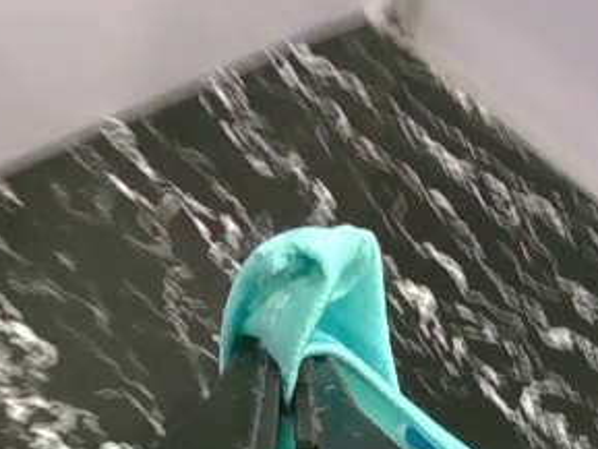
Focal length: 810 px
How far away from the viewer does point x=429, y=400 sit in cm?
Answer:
69.6 centimetres
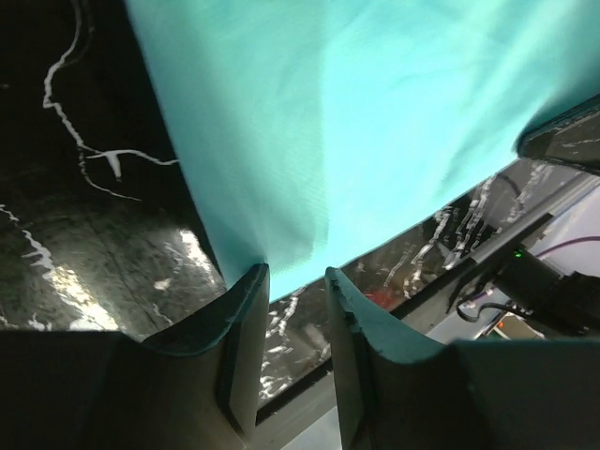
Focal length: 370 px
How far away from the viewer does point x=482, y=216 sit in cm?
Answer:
33.8 centimetres
